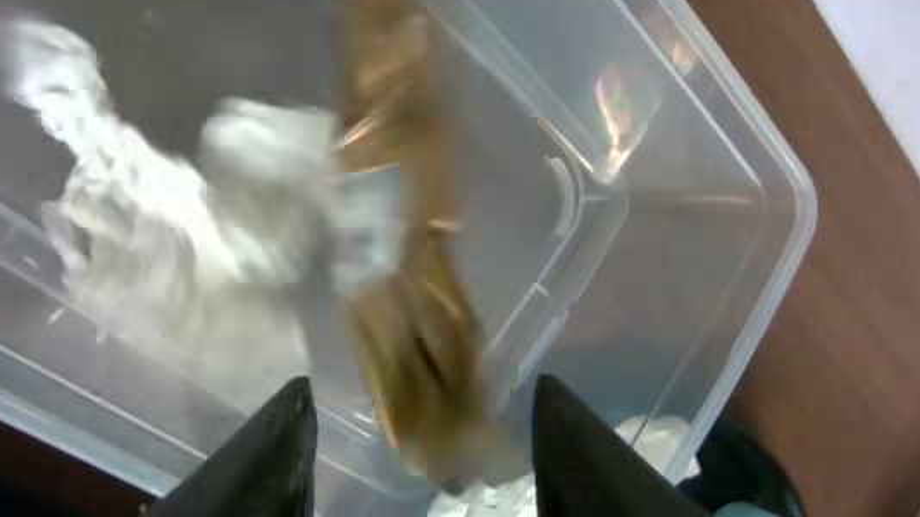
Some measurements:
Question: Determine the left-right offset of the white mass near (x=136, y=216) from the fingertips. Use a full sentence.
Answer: The lateral offset of the white mass near (x=136, y=216) from the gripper fingertips is 10.7 centimeters to the left.

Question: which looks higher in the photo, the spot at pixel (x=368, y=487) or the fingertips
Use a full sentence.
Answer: In the photo, the fingertips appear higher than the spot at pixel (x=368, y=487).

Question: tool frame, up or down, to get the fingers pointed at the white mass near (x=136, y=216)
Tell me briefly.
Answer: Move down.

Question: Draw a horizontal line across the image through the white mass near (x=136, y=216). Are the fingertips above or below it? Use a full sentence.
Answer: In the image, the fingertips are below the white mass near (x=136, y=216).

